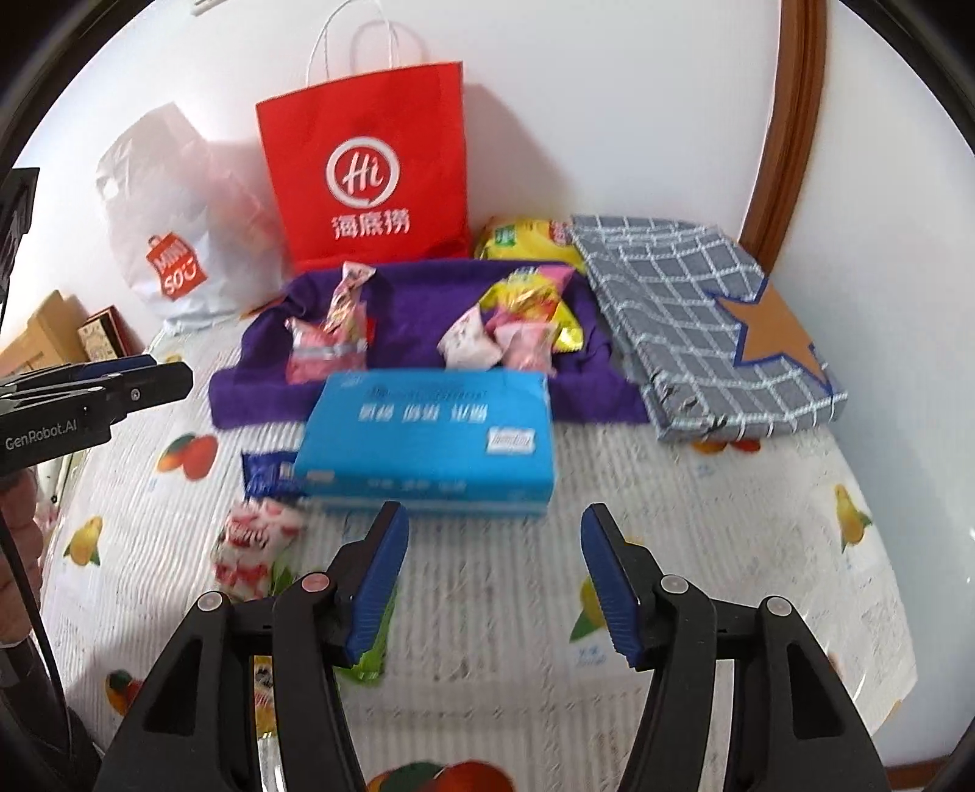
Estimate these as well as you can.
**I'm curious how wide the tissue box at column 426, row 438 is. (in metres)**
0.092 metres

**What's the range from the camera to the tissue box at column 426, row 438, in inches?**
8.2 inches

